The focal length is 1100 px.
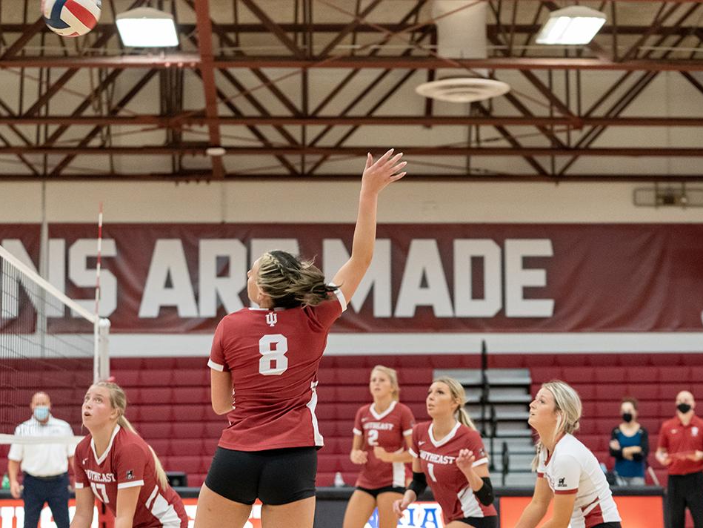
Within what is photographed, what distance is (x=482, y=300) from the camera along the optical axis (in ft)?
63.2

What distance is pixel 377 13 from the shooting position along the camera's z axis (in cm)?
1738

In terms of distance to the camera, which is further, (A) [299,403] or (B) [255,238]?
(B) [255,238]

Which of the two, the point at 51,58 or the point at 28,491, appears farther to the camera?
the point at 51,58

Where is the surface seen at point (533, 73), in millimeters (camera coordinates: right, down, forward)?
(3010, -3139, 18238)

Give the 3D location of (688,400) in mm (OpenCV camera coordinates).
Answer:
(3881, 1574, 12731)

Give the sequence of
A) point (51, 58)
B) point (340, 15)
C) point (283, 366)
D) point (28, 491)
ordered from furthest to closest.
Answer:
1. point (340, 15)
2. point (51, 58)
3. point (28, 491)
4. point (283, 366)

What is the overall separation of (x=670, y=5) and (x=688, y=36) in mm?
1665

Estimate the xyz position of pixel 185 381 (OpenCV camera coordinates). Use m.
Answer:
(-2.79, 1.98, 18.52)

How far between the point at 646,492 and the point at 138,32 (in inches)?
292

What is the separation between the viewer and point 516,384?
1878cm

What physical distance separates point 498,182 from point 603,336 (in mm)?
3293

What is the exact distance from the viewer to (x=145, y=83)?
18307mm

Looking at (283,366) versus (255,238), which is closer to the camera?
(283,366)

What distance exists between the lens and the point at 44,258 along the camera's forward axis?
18.8 meters

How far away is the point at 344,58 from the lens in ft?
48.1

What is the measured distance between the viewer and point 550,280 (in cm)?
1927

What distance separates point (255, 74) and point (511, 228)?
17.8ft

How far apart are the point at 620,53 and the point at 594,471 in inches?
532

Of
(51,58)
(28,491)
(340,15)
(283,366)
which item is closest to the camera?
(283,366)

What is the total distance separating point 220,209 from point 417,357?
432 cm

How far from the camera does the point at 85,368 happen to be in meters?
18.3

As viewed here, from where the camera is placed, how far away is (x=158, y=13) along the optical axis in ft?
39.8
